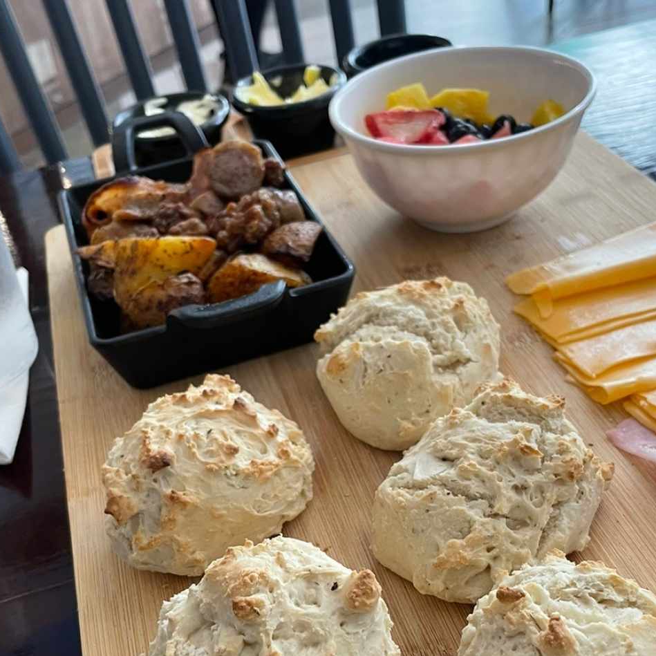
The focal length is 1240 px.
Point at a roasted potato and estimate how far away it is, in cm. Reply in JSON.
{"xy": [157, 274], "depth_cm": 57.2}
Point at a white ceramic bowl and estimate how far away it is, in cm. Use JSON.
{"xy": [466, 166], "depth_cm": 59.2}
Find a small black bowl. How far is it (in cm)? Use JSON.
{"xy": [171, 138], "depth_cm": 68.7}
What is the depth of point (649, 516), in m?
0.499
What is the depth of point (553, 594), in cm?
44.4
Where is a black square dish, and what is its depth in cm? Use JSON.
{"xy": [210, 321], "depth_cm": 54.4}
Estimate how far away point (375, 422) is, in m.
0.529
